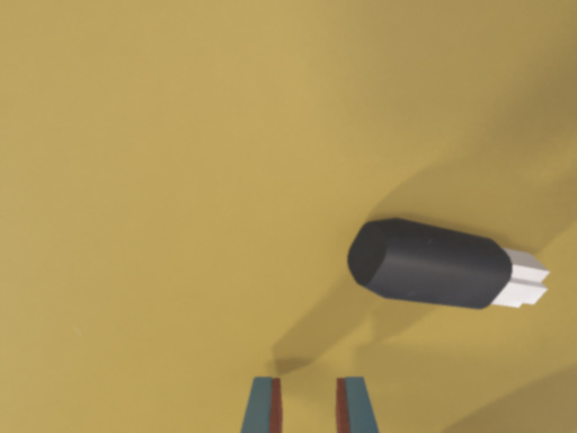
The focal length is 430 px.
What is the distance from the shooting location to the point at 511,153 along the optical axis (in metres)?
0.089

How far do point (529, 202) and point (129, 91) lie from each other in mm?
88

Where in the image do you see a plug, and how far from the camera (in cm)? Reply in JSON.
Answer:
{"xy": [442, 266], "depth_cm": 8.3}

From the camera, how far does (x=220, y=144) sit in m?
0.071

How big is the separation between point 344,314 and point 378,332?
14mm

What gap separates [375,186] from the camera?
0.277 feet

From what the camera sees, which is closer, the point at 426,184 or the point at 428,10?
the point at 428,10

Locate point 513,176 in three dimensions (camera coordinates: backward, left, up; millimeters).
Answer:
(-93, -49, 9)

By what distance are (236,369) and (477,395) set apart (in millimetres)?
94

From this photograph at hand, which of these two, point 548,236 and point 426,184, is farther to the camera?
point 548,236

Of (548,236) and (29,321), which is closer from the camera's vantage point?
(29,321)

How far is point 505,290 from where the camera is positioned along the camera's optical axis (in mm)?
95

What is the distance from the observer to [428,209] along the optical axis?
0.301 feet

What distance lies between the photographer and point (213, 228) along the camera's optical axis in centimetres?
8.0

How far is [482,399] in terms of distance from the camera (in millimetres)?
154

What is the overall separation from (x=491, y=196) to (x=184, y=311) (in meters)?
0.071

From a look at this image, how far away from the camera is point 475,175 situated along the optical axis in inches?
3.53

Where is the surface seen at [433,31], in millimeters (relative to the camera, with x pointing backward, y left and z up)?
(-69, -23, 30)
